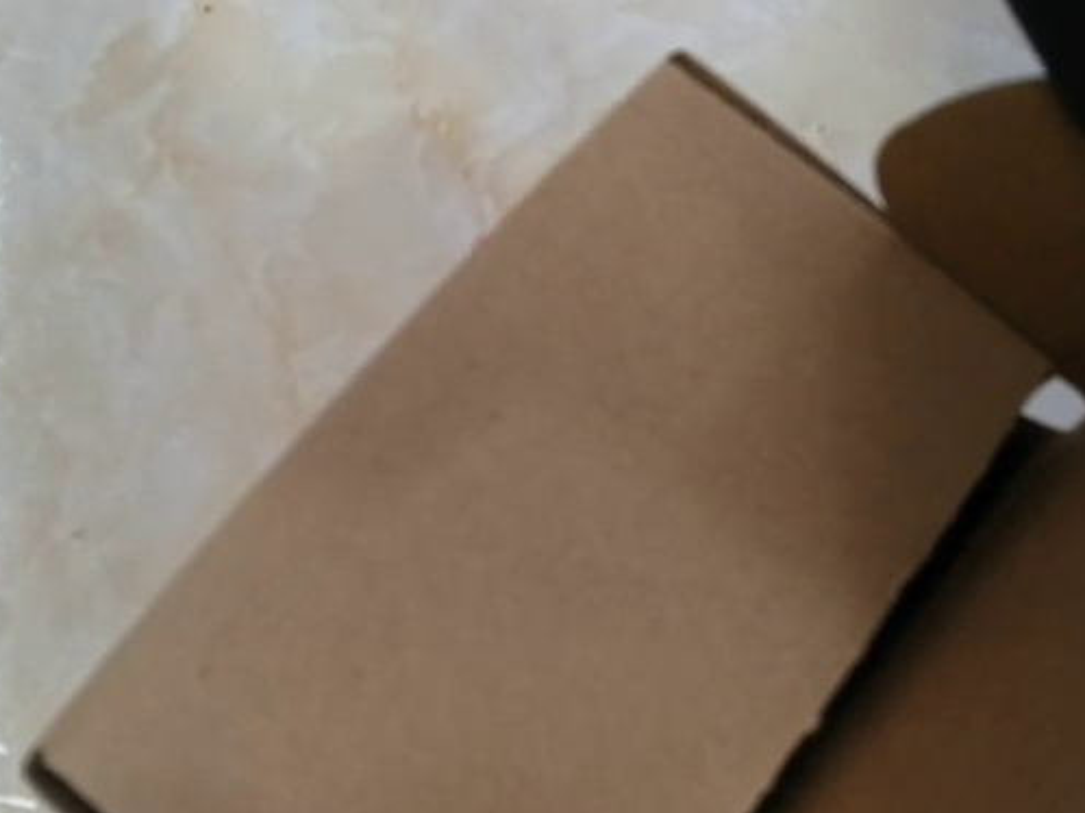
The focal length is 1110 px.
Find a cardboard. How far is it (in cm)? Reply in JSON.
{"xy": [477, 685], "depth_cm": 10.4}
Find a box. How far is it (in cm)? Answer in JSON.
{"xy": [670, 668], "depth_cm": 10.7}
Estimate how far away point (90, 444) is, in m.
0.207
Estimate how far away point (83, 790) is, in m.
0.097
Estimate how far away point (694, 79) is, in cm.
12.3
